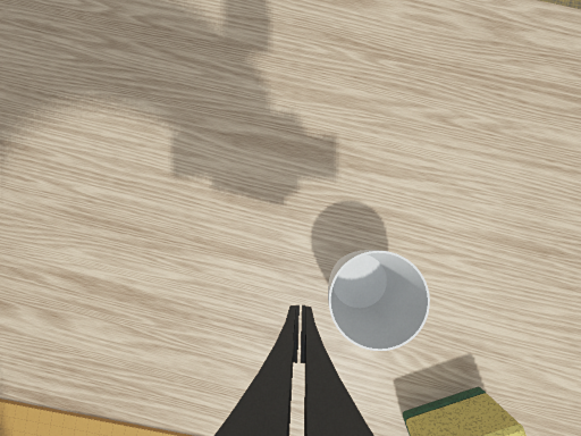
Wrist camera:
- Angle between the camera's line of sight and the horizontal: 88 degrees
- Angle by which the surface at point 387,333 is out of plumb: 6 degrees
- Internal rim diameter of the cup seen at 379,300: 5.2 centimeters
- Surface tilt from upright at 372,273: 90 degrees
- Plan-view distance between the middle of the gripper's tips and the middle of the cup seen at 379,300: 4.3 centimeters
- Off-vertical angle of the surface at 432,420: 0 degrees
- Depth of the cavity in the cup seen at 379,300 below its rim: 4.6 centimeters
